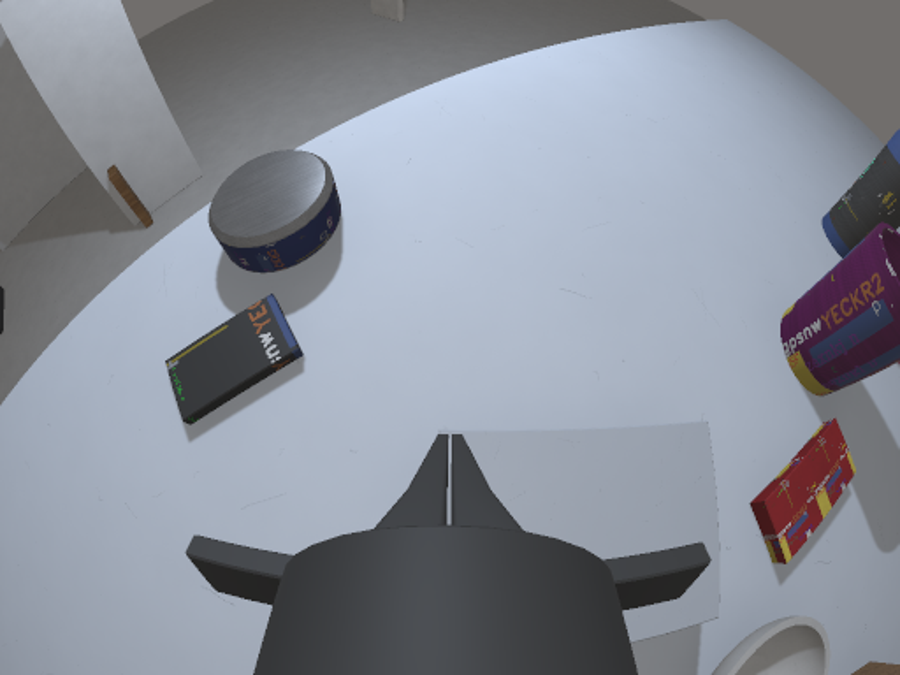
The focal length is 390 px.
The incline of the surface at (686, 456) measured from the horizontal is 0 deg.
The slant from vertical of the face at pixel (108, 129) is 0 deg.
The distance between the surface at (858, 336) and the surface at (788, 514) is 5 inches.
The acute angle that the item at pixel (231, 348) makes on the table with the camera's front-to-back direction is 53 deg.
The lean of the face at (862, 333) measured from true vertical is 1 deg.
